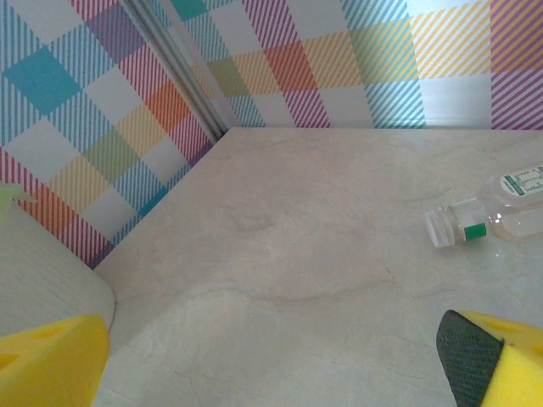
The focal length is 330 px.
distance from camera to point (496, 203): 31.1 cm.
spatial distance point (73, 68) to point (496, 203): 70.7 cm.
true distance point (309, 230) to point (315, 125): 27.3 cm.
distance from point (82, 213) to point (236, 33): 46.4 cm.
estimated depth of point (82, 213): 67.4 cm.
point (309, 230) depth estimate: 46.5 cm.
